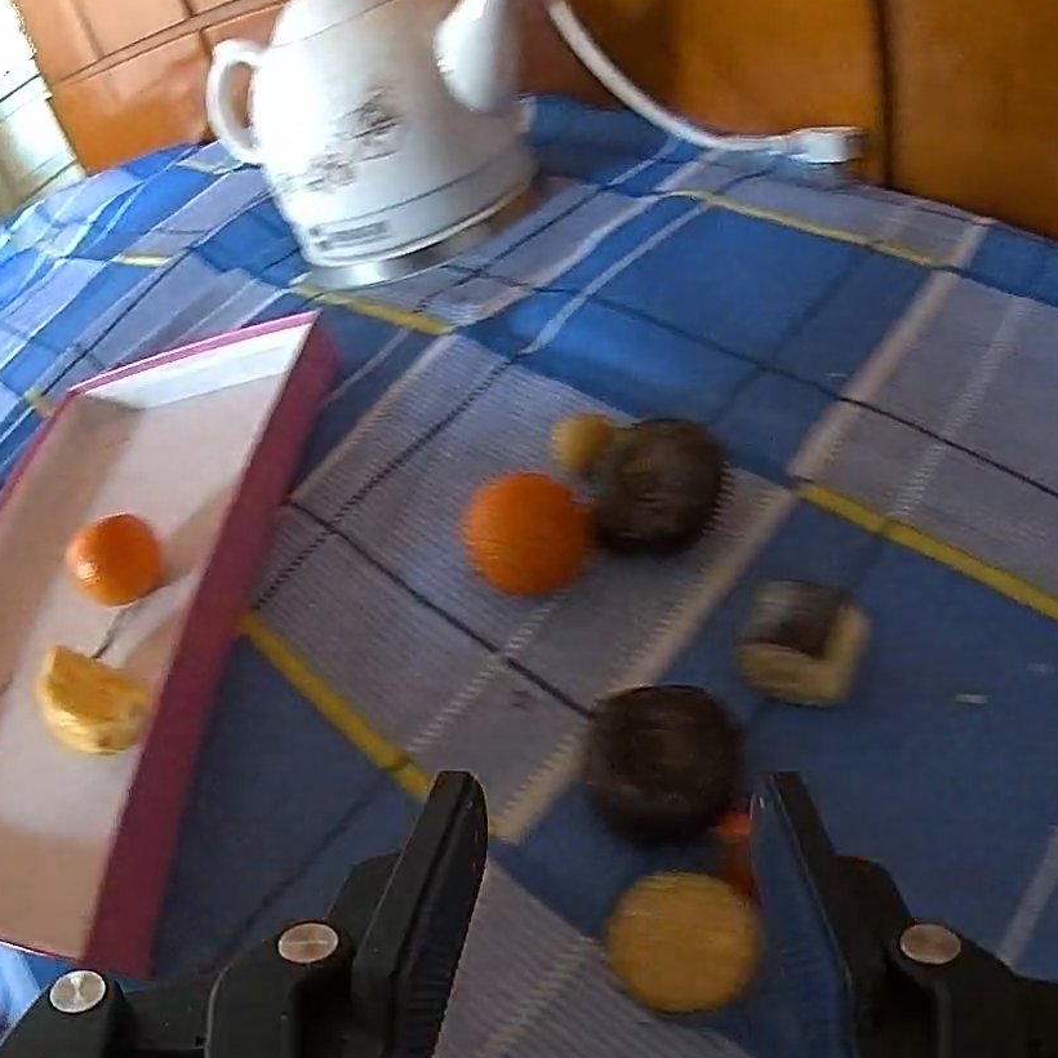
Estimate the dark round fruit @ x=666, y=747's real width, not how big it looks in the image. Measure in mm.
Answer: 40 mm
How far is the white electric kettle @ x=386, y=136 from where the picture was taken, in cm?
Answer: 34.0 cm
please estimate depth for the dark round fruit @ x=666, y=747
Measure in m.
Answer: 0.196 m
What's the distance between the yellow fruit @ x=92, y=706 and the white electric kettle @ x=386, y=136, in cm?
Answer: 29.6 cm
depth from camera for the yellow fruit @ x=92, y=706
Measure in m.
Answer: 0.230 m
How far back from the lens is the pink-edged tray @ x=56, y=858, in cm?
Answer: 22.1 cm
